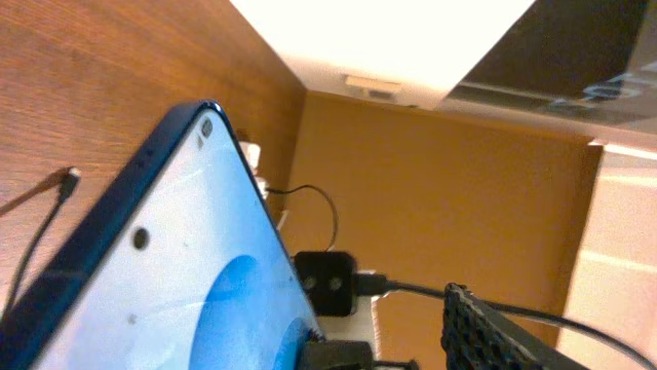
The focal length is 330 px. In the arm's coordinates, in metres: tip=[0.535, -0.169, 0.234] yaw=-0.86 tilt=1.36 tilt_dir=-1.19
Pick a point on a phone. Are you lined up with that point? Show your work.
Phone: pixel (165, 292)
Going straight down, the gripper lands at: (260, 289)
Error right in the picture ≈ -0.021 m
Error up in the picture ≈ 0.037 m
Picture right, in the arm's axes = (cos(yaw), sin(yaw)) = (cos(-0.86), sin(-0.86)) = (0.652, -0.758)
Picture up, in the arm's axes = (-sin(yaw), cos(yaw)) = (0.758, 0.652)
Move = error right * picture right + error up * picture up = -0.021 * (0.652, -0.758) + 0.037 * (0.758, 0.652) = (0.014, 0.040) m
New position = tip + move = (0.535, -0.169) + (0.014, 0.040) = (0.549, -0.129) m
Length of the move = sqrt(0.014^2 + 0.040^2) = 0.042 m
Lined up (within 0.02 m)? 0.042 >= 0.02, so no
